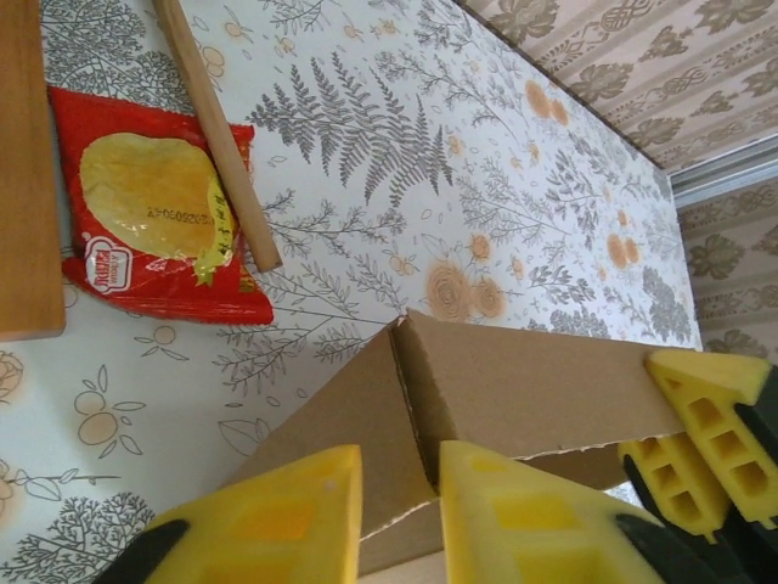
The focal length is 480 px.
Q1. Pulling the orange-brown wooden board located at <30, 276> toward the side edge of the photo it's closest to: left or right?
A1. left

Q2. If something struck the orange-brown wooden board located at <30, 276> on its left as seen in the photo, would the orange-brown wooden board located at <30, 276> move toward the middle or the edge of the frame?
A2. the middle

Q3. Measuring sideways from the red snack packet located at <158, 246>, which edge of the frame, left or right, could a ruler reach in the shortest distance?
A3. left

